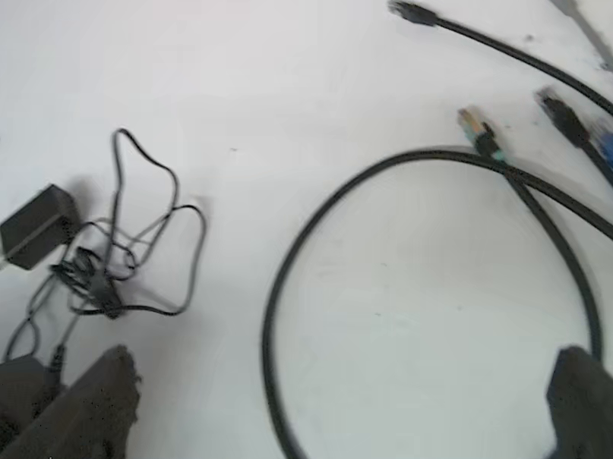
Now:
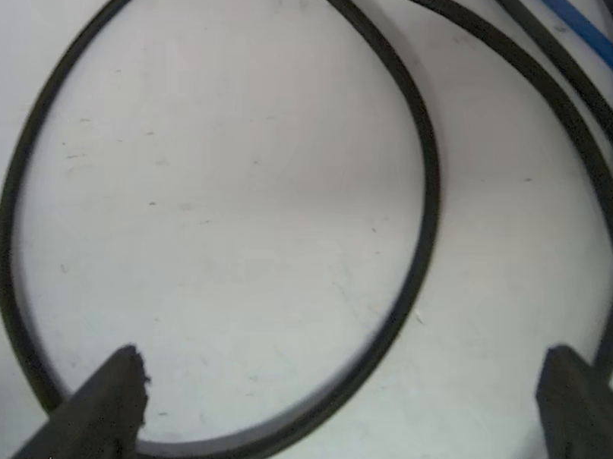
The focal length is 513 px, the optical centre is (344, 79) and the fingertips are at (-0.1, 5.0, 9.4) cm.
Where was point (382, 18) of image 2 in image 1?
[568, 232]
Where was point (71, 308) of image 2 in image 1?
[305, 374]
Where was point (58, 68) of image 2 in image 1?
[328, 201]
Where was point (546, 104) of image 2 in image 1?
out of view
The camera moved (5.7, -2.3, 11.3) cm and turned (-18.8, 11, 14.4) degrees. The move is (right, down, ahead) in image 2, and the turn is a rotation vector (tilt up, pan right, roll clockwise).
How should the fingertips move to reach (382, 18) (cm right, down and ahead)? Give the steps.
In image 1: (568, 232)
Lens distortion: small
Without the rotation = (568, 232) rotated by (18.8, -11, -14.4) degrees = (462, 14)
Parallax in x = 462 - 382 = 80 px
Pixels from centre = 462 - 344 = 118 px
Depth = (focal length · move right - pixels from centre · move ahead) / parallax = (513 · 5.7 - 118 · 11.3) / 80 = (2924.1 - 1333.4) / 80 = 1590.7 / 80 = 19.9 cm
Right of the camera ≈ 1.5 cm
Down from the camera ≈ -2.2 cm
Offset = (right, down, depth) - fingertips = (1.5, -2.2, 19.9) - (-0.1, 5.0, 9.4) = (1.6, -7.2, 10.5) cm
Between the fingers? no
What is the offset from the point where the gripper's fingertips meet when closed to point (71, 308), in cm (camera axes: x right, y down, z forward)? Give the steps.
In image 1: (305, 374)
Lens distortion: small
Without the rotation = (305, 374) rotated by (18.8, -11, -14.4) degrees = (263, 196)
Parallax in x = 263 - 71 = 192 px
Pixels from centre = 263 - 344 = -81 px
Depth = (focal length · move right - pixels from centre · move ahead) / parallax = (513 · 5.7 - (-81) · 11.3) / 192 = (2924.1 - (-915.3)) / 192 = 3839.4 / 192 = 20.0 cm
Right of the camera ≈ -10.7 cm
Down from the camera ≈ 8.4 cm
Offset = (right, down, depth) - fingertips = (-10.7, 8.4, 20.0) - (-0.1, 5.0, 9.4) = (-10.6, 3.4, 10.6) cm
Between the fingers? no
